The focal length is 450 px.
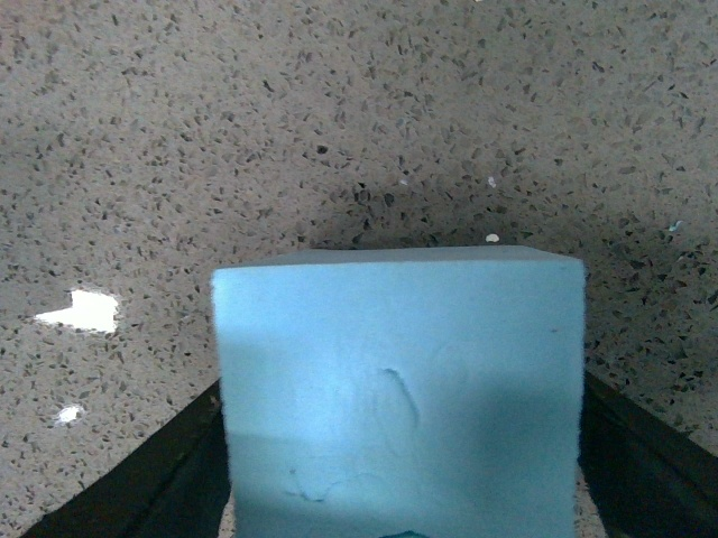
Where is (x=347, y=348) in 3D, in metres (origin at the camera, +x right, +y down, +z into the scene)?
(-0.002, 0.011, 0.069)

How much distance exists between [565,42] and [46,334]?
0.178m

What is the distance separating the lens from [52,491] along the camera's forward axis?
0.153 m

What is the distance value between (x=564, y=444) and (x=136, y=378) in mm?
128

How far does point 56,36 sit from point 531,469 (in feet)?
0.562

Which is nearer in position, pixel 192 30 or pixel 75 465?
pixel 192 30

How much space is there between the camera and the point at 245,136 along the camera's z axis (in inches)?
5.02

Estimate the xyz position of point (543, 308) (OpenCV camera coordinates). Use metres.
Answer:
(0.027, 0.005, 0.065)

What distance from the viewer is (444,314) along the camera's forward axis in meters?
0.067

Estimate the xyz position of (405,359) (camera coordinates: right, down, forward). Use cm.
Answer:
(0.7, 1.3, 6.8)

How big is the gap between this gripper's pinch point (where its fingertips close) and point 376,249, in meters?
0.038

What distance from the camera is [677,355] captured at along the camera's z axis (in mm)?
113

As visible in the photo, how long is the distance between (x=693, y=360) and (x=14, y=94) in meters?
0.212

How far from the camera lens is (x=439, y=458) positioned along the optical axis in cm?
6.9

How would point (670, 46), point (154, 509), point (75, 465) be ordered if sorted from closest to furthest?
1. point (154, 509)
2. point (670, 46)
3. point (75, 465)

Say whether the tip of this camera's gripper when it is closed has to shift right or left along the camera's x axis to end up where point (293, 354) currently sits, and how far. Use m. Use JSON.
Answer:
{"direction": "left", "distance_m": 0.018}

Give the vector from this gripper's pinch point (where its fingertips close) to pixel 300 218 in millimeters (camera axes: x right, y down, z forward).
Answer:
(-25, -38, 26)

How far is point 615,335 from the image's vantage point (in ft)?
0.377

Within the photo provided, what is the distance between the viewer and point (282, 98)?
0.125 metres

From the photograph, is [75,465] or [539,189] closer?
[539,189]

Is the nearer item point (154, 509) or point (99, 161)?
point (154, 509)

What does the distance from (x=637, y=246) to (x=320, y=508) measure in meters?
0.097

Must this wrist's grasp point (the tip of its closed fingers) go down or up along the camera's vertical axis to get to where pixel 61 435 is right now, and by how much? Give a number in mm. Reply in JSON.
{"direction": "down", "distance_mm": 32}

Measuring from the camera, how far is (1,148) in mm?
143

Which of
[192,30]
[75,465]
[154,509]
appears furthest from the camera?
[75,465]

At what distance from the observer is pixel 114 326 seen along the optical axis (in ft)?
0.465

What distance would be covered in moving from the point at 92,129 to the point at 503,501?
14.8 centimetres
